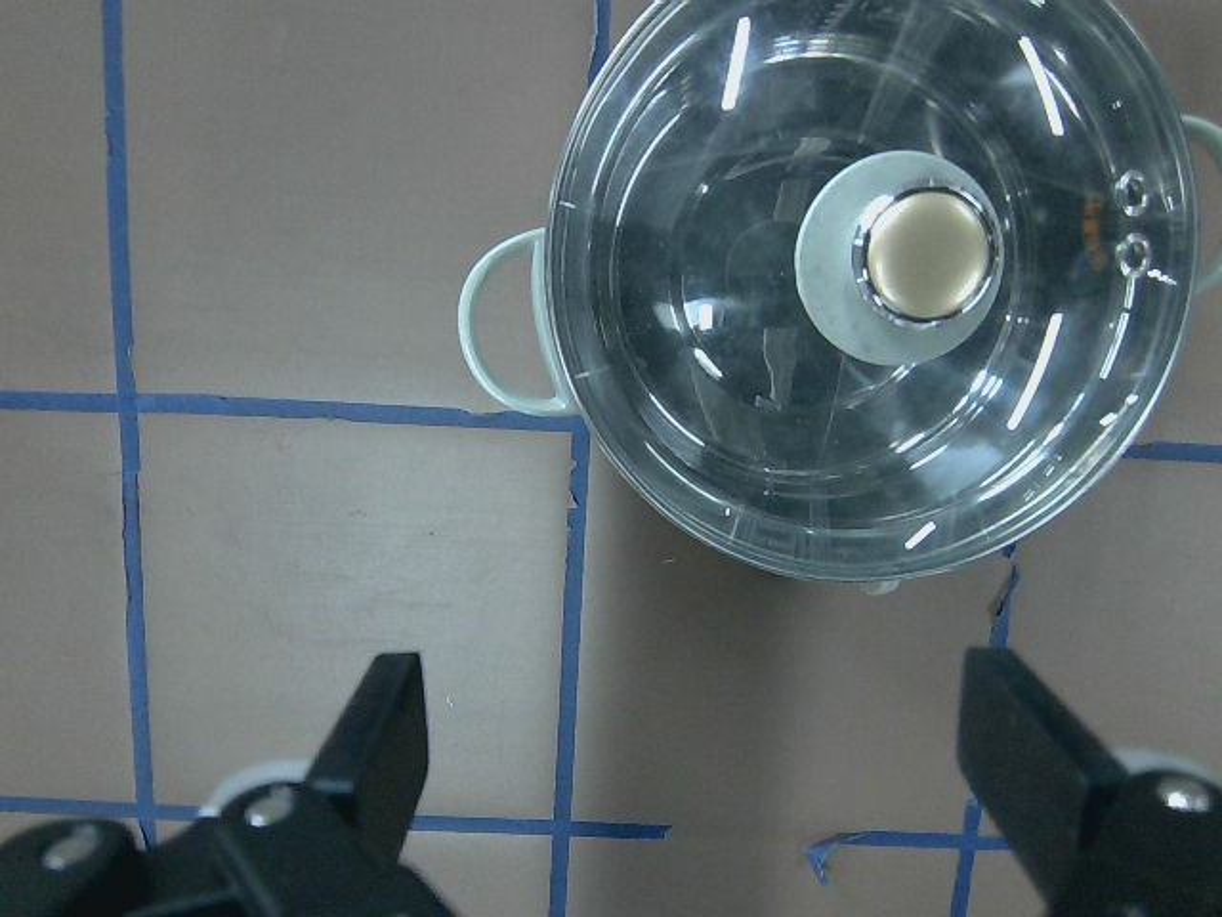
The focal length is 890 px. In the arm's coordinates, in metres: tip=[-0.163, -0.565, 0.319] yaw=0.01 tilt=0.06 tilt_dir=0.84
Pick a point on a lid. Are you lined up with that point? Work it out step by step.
Lid: at (871, 243)
Where the gripper would land: (648, 477)
Gap right in the picture ≈ 0.066 m
Gap up in the picture ≈ 0.082 m
Picture right, in the arm's axes = (cos(yaw), sin(yaw)) = (cos(0.01), sin(0.01)) = (1.000, 0.010)
Picture up, in the arm's axes = (-sin(yaw), cos(yaw)) = (-0.010, 1.000)
Move = gap right × picture right + gap up × picture up = 0.066 × (1.000, 0.010) + 0.082 × (-0.010, 1.000) = (0.065, 0.083) m
Target = tip + move = (-0.163, -0.565) + (0.065, 0.083) = (-0.098, -0.482) m
Distance to move = √(0.065² + 0.083²) = 0.105 m
Lined up (within 0.02 m)? 0.105 ≥ 0.02, so no
